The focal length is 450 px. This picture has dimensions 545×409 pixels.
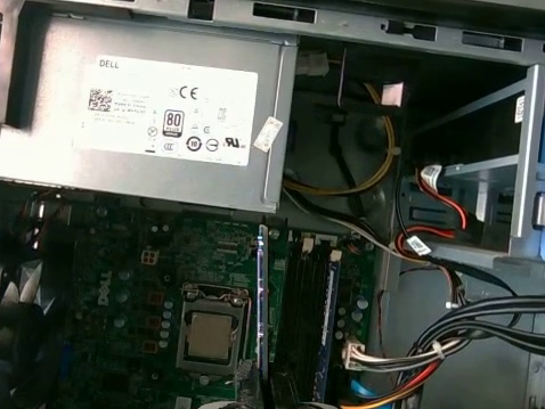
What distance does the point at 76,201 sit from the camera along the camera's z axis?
32.8 centimetres

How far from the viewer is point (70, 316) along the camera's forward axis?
33.0cm

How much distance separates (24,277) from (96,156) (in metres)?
0.09

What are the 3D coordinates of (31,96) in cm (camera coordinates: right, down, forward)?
(-10.8, -4.9, 19.4)

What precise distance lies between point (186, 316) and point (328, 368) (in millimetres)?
111

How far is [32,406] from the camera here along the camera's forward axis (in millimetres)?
251

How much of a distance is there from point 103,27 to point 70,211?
0.15 m

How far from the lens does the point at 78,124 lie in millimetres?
196

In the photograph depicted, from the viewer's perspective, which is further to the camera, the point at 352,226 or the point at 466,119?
the point at 352,226

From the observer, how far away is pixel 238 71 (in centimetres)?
20.3

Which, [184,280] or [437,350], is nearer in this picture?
[437,350]

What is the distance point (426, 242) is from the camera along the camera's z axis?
0.28 metres

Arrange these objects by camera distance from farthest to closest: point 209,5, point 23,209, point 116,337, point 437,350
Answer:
point 116,337
point 437,350
point 23,209
point 209,5

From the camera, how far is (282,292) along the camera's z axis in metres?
0.34

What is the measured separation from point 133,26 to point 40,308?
162 mm

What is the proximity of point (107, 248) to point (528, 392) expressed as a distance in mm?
355

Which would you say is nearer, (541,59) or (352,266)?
(541,59)

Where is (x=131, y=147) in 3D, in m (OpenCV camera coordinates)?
(-0.063, -0.026, 0.198)

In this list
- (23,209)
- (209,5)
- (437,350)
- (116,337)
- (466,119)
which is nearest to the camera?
(209,5)

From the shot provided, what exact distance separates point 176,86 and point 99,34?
0.04 metres

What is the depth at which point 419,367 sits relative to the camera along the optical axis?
11.90 inches

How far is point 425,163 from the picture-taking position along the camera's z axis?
310 mm

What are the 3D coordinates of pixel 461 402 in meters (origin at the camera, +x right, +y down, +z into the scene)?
(0.152, 0.160, 0.376)
